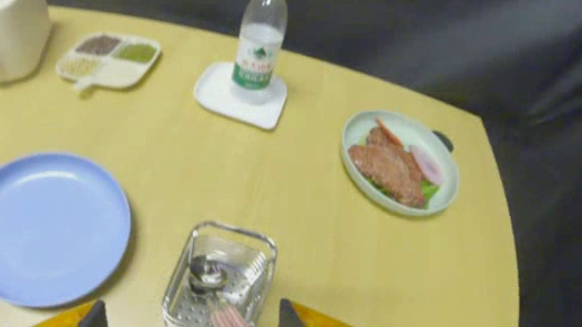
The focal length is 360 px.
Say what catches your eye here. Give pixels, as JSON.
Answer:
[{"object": "wire holder", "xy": [218, 297]}]

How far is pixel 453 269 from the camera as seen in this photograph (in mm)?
438

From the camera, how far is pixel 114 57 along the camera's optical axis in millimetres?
545

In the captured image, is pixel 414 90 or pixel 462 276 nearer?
pixel 462 276

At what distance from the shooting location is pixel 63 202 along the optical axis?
36.4 centimetres

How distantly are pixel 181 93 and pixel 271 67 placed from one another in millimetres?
151

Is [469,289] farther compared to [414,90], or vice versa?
[414,90]

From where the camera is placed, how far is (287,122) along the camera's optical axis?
54.7 cm

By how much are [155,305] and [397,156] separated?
373 mm

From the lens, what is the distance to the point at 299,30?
2.279 feet

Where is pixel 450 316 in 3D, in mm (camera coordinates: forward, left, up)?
(395, -216, -216)

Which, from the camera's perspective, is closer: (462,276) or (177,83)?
(462,276)

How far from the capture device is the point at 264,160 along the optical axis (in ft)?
1.600

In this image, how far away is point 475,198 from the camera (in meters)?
0.531

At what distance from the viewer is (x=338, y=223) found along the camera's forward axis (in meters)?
0.448

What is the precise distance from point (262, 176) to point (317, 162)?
0.086 metres

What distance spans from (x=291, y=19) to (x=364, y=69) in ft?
0.624

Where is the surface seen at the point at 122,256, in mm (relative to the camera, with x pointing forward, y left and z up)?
(330, 168, -111)
